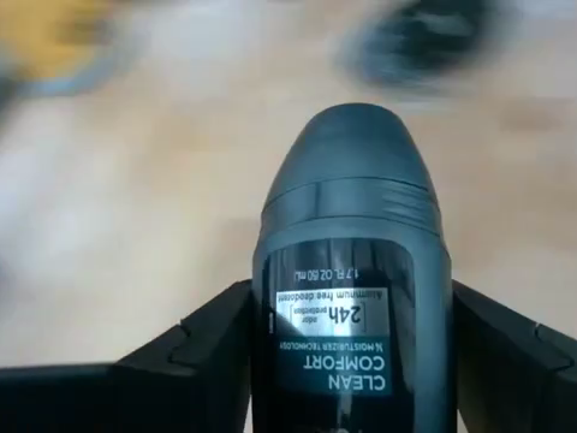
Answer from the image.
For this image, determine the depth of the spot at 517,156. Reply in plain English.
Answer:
About 17.8 centimetres from the camera.
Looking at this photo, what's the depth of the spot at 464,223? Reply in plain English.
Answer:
The camera is 17.2 centimetres from the spot at 464,223.
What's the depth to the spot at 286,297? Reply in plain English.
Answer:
I'd estimate 8.1 centimetres.
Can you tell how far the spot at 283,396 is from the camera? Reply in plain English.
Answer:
Estimated at 7.6 centimetres.
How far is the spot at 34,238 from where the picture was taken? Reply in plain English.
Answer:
28.4 centimetres or so.
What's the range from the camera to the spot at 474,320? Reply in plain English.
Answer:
7.9 centimetres or so.
